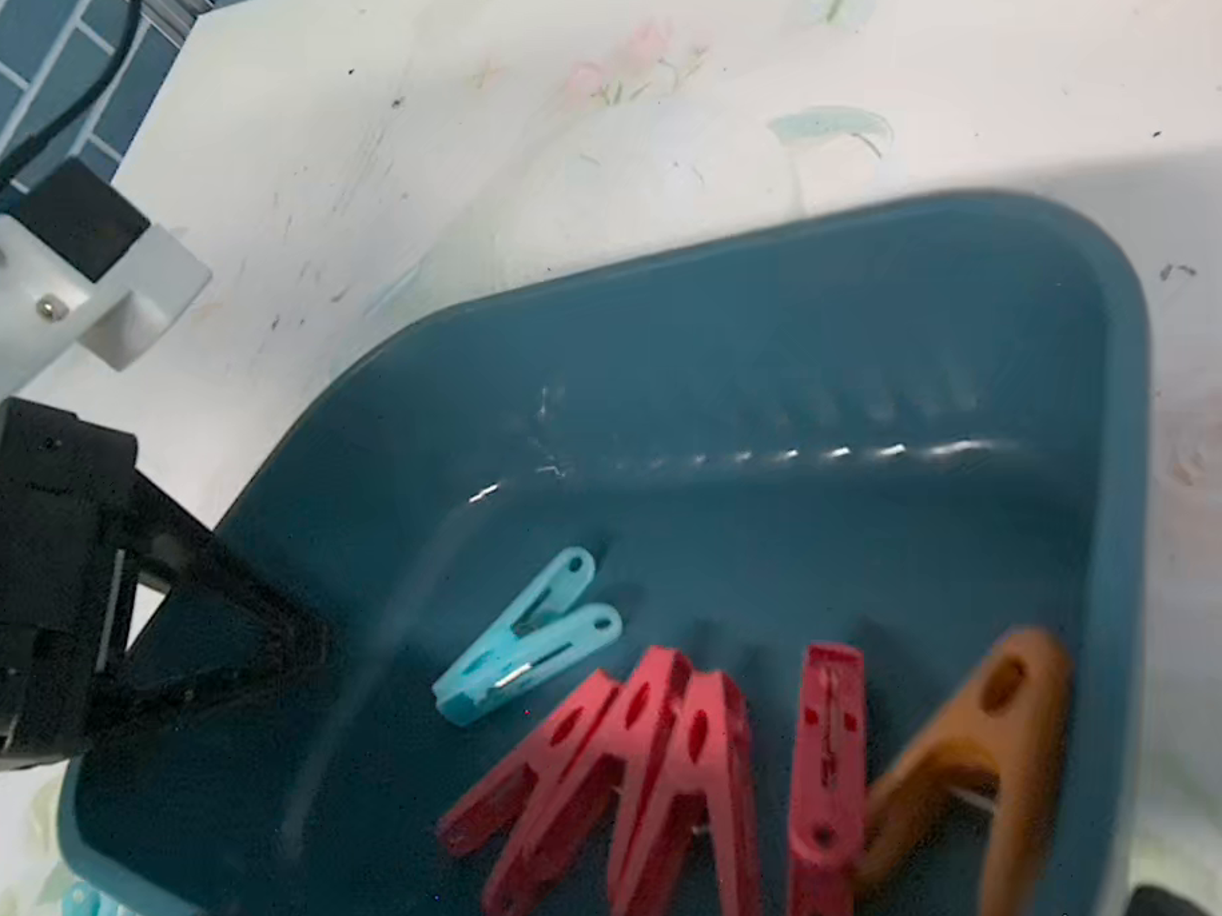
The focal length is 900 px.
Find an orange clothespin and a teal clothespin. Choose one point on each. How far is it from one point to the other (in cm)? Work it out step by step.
Orange clothespin: at (984, 771), depth: about 17.4 cm
Teal clothespin: at (529, 637), depth: about 26.2 cm
Gap in the image plane: about 10.1 cm
Depth gap = 26.2 - 17.4 = 8.8 cm
Total distance = sqrt(gap in the image plane^2 + depth gap^2) = sqrt(10.1^2 + 8.8^2) = 13.4 cm
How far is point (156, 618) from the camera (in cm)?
23.5
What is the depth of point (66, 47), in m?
0.665
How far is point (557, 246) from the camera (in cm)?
40.1
